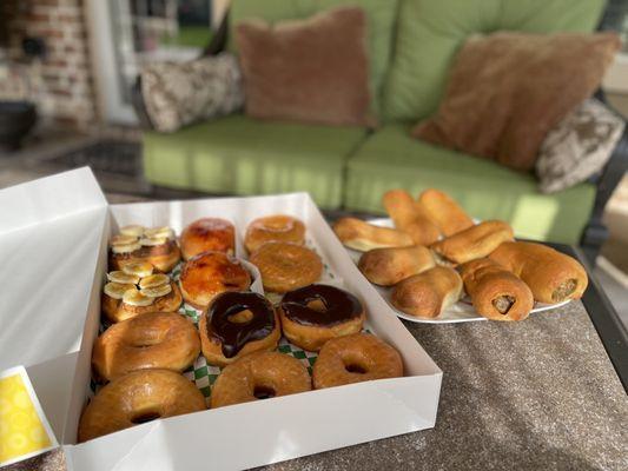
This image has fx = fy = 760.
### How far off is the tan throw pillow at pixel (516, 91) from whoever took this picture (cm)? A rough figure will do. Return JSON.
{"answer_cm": 166}

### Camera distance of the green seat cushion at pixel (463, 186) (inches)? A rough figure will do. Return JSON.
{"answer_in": 65}

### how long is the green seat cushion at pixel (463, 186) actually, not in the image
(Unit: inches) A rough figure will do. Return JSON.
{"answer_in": 21}

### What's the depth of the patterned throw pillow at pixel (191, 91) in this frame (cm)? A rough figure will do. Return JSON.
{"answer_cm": 184}

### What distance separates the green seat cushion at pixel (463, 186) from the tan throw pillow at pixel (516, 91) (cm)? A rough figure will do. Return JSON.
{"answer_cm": 24}

